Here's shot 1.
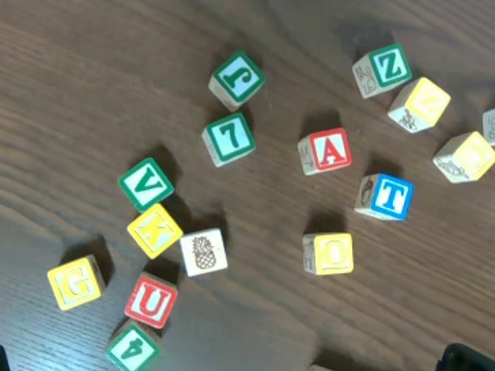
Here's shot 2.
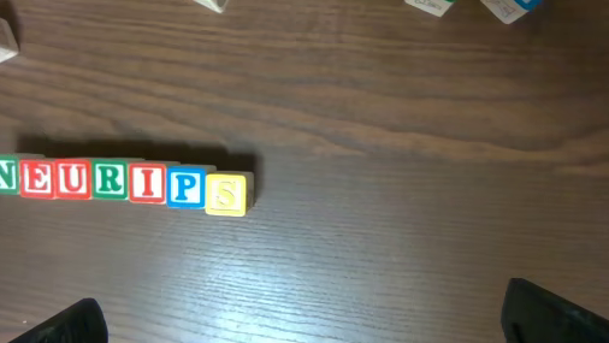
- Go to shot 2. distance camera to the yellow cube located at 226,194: 11.2 inches
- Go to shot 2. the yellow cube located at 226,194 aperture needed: 1.2 inches
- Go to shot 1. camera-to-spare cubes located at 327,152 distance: 13.3 inches
